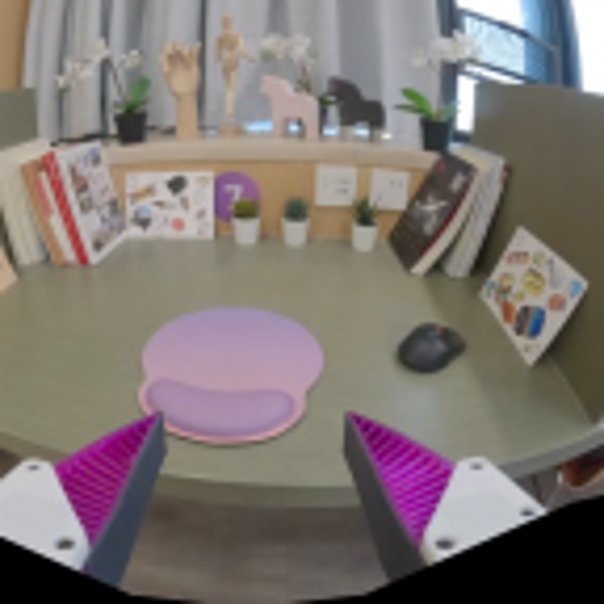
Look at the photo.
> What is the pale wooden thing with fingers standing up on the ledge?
It is a wooden model of a hand.
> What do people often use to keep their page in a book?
A bookmark
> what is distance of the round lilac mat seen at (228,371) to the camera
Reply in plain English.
Around 16.9 in.
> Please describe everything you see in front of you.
I see a greenish desk with a pink and purple mouse pad, a black computer mouse, and books leaning at both sides. Small potted plants and sticker sheets stand along the back. On a ledge above are white orchids, a wooden hand, a wooden figure and two horse figures in front of grey curtains.
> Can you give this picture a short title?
A tidy decorated desk
